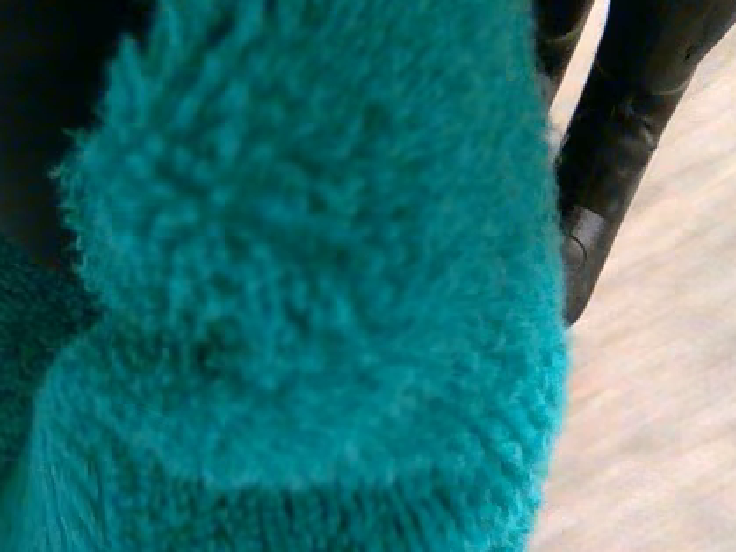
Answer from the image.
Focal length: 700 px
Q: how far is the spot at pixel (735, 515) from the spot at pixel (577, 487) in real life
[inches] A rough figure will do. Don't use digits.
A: four inches
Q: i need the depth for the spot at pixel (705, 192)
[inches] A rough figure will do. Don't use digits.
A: twenty-one inches
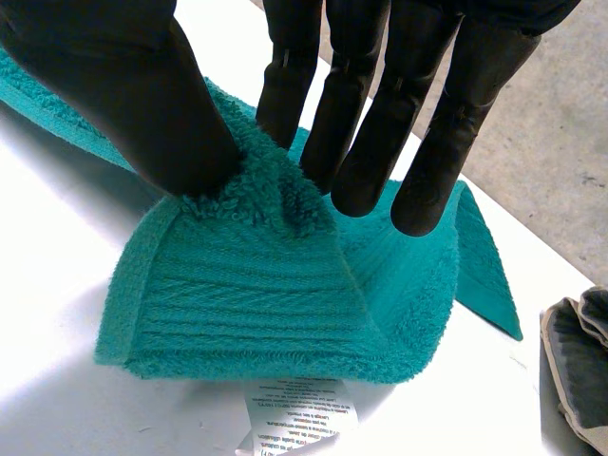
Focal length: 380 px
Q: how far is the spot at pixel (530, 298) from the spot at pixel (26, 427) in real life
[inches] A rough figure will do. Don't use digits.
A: sixteen inches
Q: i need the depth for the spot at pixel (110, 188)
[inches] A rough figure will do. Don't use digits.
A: seven inches
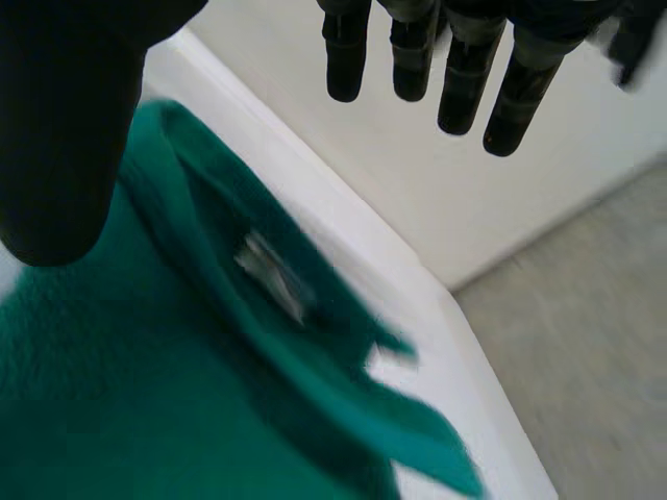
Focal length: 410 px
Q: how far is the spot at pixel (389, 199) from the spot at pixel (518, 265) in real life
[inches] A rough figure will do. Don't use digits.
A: twelve inches
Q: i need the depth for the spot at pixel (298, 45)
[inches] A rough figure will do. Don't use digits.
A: twenty-one inches
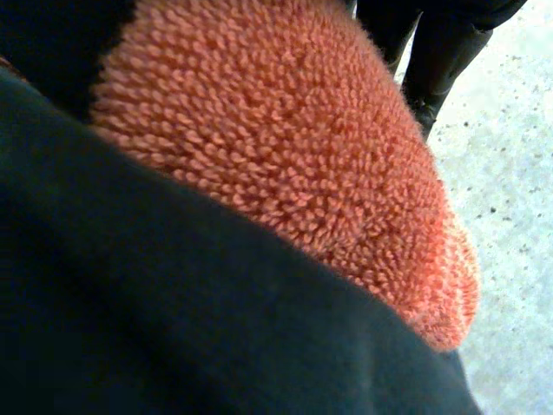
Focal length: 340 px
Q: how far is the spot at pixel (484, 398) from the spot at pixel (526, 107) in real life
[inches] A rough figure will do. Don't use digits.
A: sixteen inches
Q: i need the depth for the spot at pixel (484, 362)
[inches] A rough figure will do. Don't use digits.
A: seventeen inches
